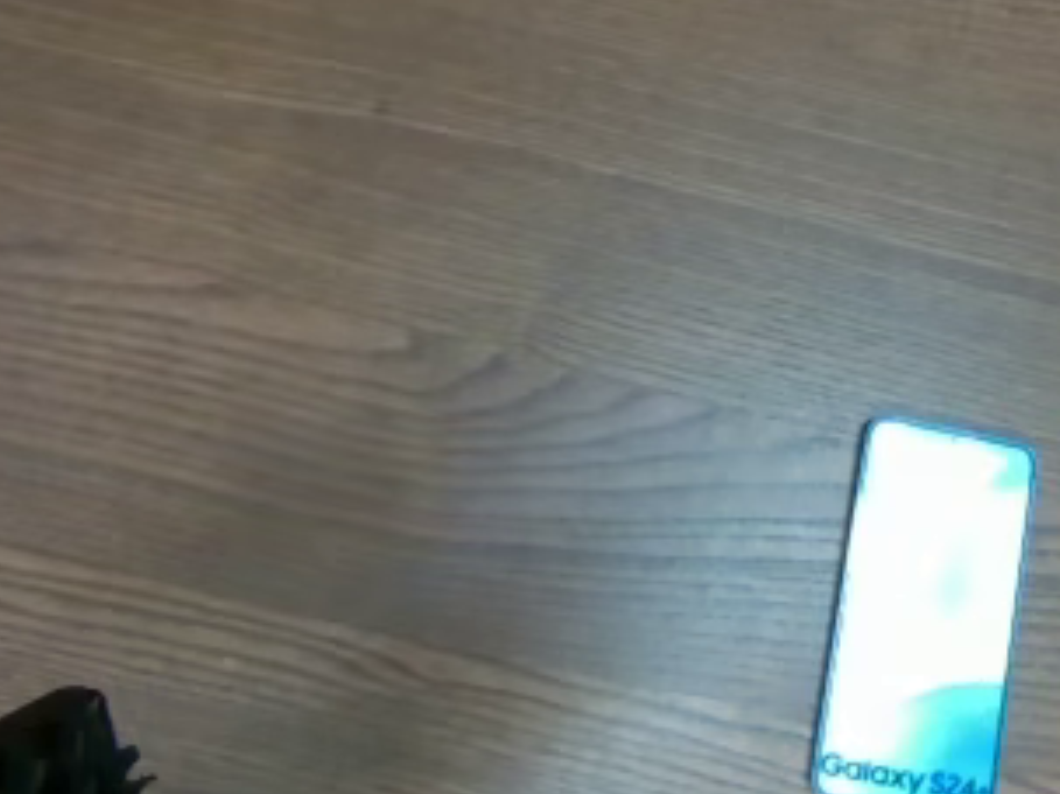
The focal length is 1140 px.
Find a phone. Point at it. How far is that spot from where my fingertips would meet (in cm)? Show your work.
Where the fingertips would meet: at (663, 758), depth ~ 9.5 cm
Phone: at (946, 480), depth ~ 48.6 cm
Ahead = object depth - fingertip depth = 48.6 - 9.5 = 39.1 cm
Right of the fingertips ~ 11.7 cm
Down from the fingertips ~ 1.9 cm
Straight-line distance = sqrt(ahead**2 + right**2 + down**2) = sqrt(39.1**2 + 11.7**2 + 1.9**2) = 40.9 cm
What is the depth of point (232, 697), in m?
0.442
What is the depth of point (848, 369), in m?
0.497
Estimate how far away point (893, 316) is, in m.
0.504
